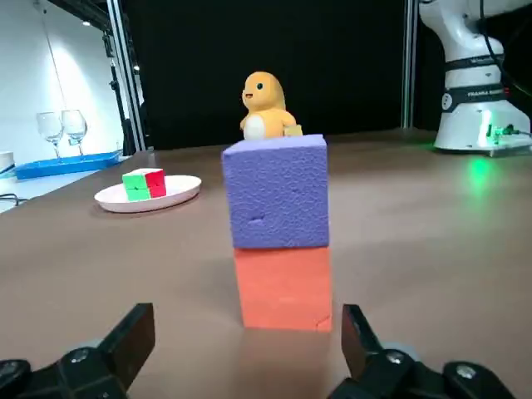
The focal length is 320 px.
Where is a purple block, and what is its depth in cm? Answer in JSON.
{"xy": [276, 176], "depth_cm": 18.5}
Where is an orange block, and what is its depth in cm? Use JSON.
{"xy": [283, 283], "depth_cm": 21.0}
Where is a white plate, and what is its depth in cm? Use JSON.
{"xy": [111, 201], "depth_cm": 55.0}
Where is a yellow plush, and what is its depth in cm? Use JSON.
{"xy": [268, 120], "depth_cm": 88.3}
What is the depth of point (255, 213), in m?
0.20
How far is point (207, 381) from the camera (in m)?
0.18
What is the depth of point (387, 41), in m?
1.31
